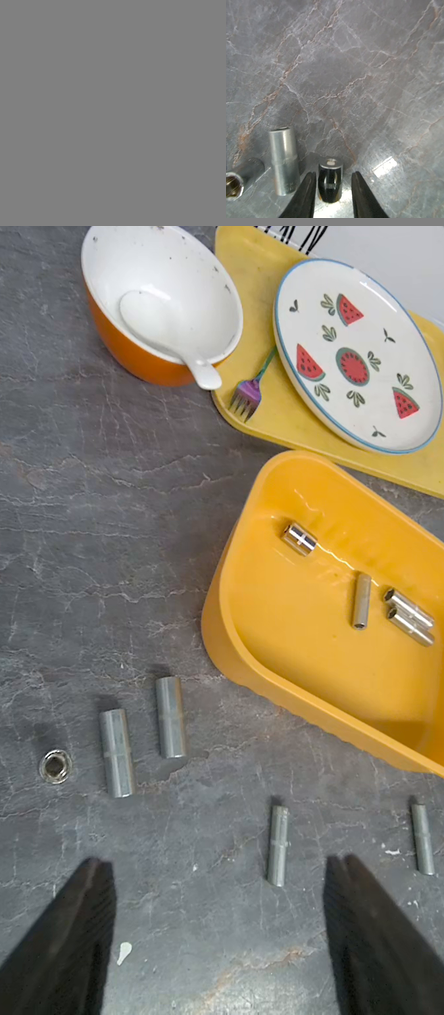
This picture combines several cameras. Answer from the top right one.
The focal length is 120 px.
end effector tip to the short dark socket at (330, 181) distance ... 0.3 inches
